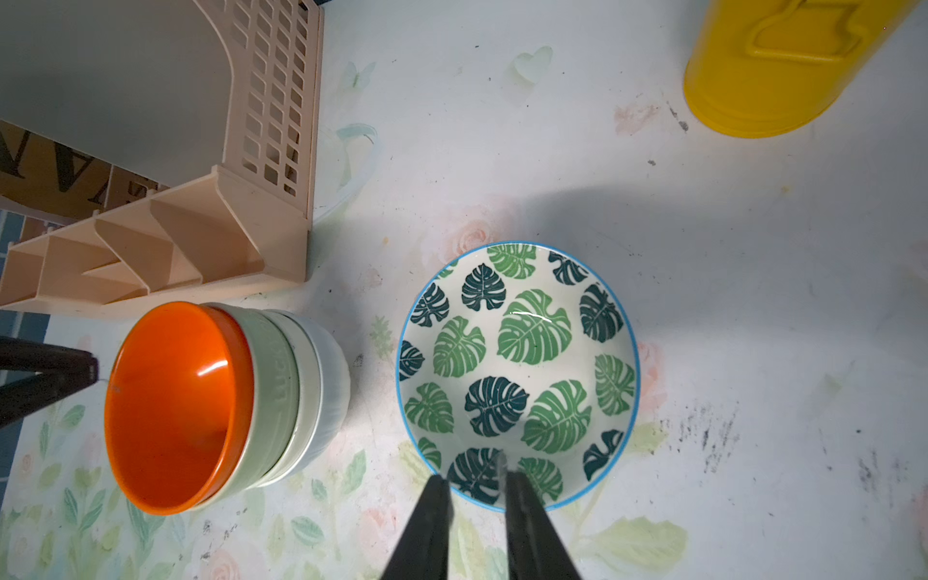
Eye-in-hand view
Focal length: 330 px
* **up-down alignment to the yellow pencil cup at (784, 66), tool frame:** up 11.5cm
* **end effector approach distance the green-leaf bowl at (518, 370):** 10.8cm
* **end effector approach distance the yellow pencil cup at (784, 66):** 14.8cm
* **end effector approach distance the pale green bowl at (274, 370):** 9.6cm
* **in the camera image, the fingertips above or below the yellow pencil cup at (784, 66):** below
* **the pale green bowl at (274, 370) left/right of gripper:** left
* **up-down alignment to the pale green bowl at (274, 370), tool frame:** down 3.7cm
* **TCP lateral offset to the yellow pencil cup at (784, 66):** right 16.8cm
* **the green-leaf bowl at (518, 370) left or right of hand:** right
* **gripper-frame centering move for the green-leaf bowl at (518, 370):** right 3.1cm, down 4.5cm
